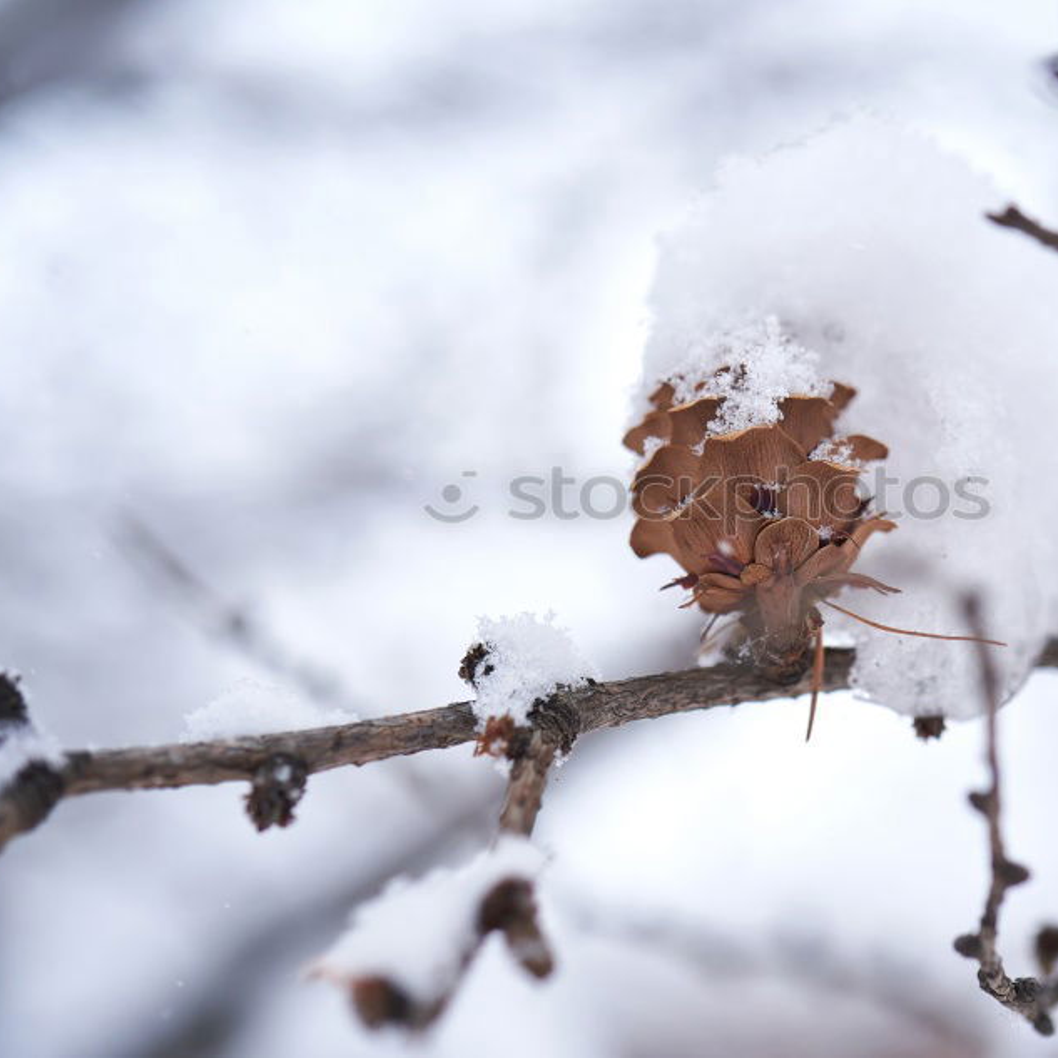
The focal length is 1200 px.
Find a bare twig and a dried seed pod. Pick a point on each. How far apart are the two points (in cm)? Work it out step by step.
Bare twig: at (996, 859), depth ≈ 10.6 cm
Dried seed pod: at (756, 513), depth ≈ 12.3 cm
Offset in the image plane ≈ 3.7 cm
Depth offset = 12.3 - 10.6 = 1.7 cm
Total distance = √(offset in the image plane² + depth offset²) = √(3.7² + 1.7²) = 4.1 cm
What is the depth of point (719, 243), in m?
0.142
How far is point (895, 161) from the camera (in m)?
0.143
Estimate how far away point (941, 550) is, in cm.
13.3
